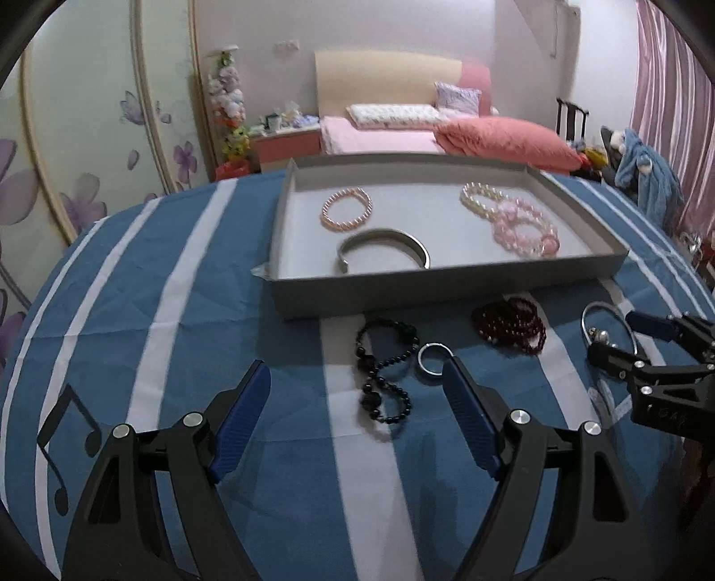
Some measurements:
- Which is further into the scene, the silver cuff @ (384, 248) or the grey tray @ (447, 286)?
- The silver cuff.
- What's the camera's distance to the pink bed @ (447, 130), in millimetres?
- About 1250 millimetres.
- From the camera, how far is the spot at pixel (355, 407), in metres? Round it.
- About 0.13 metres.
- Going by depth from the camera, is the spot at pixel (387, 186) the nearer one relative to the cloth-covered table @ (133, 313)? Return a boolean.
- False
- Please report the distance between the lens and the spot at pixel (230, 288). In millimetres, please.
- About 188 millimetres.
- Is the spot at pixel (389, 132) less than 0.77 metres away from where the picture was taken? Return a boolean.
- False
